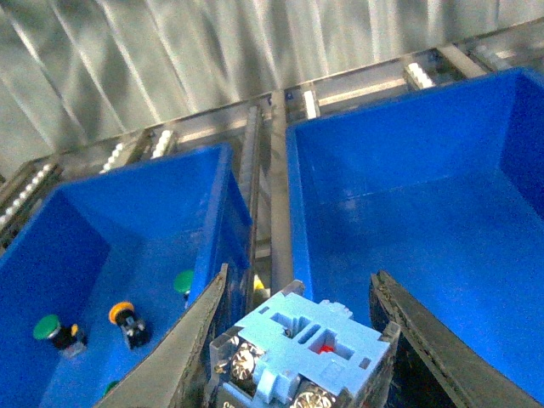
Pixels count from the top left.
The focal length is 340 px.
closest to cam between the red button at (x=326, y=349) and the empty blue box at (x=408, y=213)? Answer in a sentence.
It looks like the red button is nearer.
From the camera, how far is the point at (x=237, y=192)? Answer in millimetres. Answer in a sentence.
Its depth is about 596 mm.
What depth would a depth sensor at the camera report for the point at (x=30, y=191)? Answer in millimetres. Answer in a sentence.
It's roughly 986 mm from the lens.
